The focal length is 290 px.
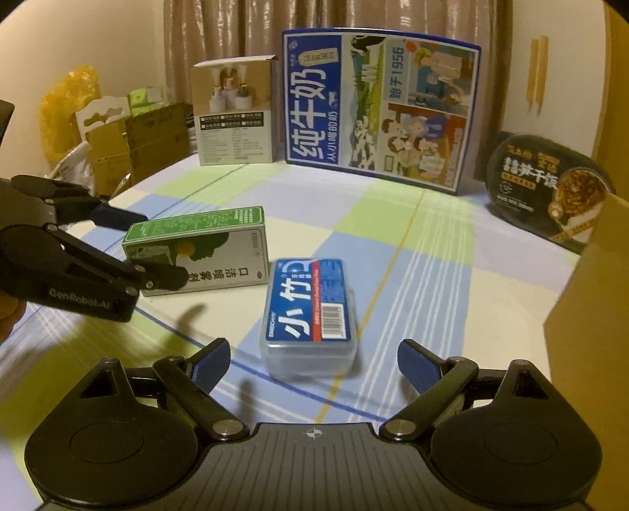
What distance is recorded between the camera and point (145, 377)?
7.7 centimetres

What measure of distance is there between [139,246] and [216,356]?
0.14 meters

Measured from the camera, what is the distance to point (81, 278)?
109 millimetres

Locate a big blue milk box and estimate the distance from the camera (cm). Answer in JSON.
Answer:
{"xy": [379, 106], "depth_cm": 35.2}

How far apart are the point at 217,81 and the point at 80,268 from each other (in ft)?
1.30

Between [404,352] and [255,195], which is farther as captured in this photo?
[255,195]

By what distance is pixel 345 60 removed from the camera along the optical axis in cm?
32.6

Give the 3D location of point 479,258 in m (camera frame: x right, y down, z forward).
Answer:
(0.171, -0.014, 0.269)

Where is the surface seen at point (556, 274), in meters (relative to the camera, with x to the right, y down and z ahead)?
(0.274, 0.002, 0.249)

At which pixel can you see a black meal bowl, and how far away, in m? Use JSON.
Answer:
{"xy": [550, 193], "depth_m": 0.280}

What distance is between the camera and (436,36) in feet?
0.85

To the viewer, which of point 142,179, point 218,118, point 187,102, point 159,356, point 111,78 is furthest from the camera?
point 187,102

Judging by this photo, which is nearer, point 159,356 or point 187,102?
point 159,356

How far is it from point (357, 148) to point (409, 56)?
6.36 inches

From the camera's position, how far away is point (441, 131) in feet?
1.11

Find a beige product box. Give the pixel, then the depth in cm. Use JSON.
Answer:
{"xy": [232, 114], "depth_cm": 41.1}

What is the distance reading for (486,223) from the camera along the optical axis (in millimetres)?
329

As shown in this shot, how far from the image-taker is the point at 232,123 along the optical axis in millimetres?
421

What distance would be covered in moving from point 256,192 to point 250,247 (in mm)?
191

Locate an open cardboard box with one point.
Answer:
(590, 315)

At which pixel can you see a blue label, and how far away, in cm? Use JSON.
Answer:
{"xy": [311, 315], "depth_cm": 17.1}

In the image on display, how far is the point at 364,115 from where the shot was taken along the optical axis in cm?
36.9
